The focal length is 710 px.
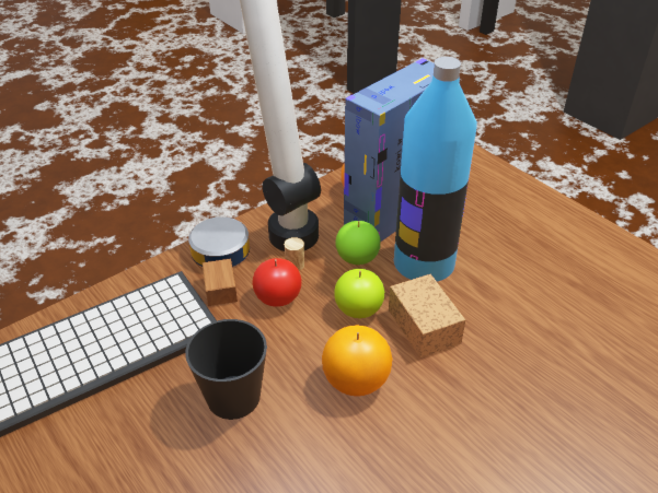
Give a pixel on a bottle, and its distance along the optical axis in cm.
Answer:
(434,176), 86.1 cm

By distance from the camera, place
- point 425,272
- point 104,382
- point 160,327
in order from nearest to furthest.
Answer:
point 104,382, point 160,327, point 425,272

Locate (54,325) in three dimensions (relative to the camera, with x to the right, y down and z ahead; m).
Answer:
(-0.351, 0.101, 0.907)

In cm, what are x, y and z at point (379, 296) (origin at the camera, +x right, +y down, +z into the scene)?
(6.4, 6.4, 90.2)

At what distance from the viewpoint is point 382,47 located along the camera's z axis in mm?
2680

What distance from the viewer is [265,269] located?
91.8cm

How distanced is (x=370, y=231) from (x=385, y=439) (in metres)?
0.303

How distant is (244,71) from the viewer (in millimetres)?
2853

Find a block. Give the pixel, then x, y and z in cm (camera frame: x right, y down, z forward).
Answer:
(219, 282), at (-14.5, 4.8, 93.9)

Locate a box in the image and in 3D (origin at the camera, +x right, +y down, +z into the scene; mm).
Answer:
(426, 315), at (121, 85, 873)

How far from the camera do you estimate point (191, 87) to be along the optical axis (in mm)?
2753

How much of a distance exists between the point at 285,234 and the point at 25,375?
0.380m

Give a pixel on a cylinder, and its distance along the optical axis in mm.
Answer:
[295,251], 975 mm

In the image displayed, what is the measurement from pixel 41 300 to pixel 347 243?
122.9cm

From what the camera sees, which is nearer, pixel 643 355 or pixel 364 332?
pixel 364 332

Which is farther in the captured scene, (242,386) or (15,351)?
(15,351)

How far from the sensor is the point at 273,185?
0.965 meters

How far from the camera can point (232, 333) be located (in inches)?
32.33

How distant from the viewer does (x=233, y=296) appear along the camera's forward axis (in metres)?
0.946

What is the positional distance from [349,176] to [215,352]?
0.321 metres

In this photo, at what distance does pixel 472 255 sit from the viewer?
40.30 inches
